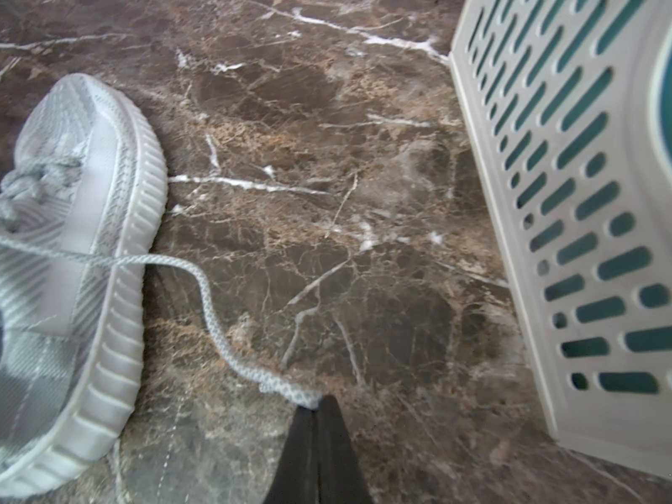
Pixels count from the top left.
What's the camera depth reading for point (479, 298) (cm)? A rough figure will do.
about 17 cm
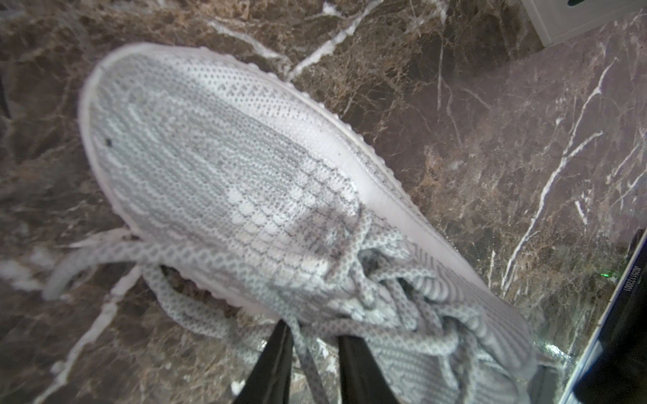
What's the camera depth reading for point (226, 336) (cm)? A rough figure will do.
about 11 cm
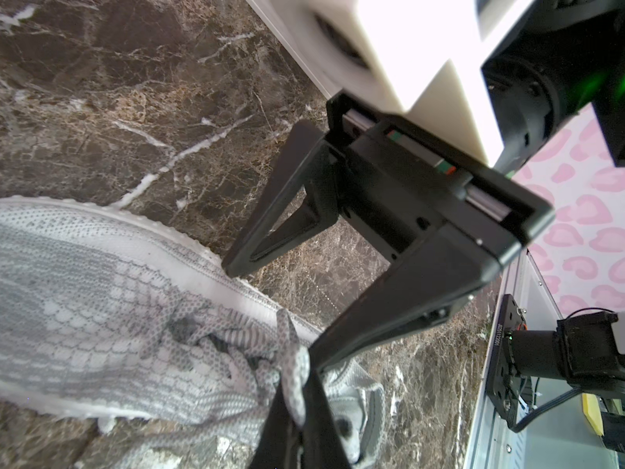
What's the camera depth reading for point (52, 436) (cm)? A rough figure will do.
about 12 cm
